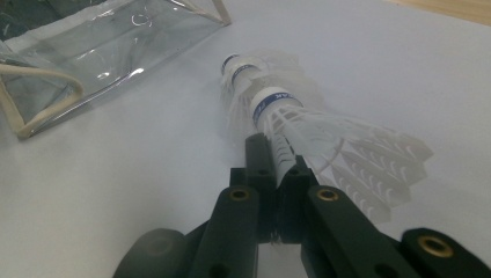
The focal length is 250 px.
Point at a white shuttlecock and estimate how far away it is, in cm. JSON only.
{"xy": [365, 159], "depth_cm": 12.4}
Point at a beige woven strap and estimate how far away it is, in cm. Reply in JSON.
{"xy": [22, 127], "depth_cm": 22.3}
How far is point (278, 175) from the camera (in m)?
0.083
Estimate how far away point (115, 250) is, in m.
0.151
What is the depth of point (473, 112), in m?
0.174
